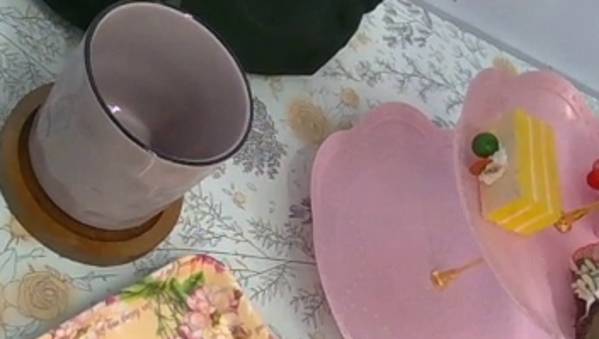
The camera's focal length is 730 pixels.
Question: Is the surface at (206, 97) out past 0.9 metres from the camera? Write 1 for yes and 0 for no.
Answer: 0

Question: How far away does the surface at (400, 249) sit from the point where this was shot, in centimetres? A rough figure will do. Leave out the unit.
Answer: 54

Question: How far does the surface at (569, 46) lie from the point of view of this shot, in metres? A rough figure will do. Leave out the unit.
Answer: 0.84

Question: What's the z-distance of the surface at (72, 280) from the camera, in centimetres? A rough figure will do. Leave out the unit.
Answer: 36

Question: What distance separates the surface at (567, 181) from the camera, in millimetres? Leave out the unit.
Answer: 480

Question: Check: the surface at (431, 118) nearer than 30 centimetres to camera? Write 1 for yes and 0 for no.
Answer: 0

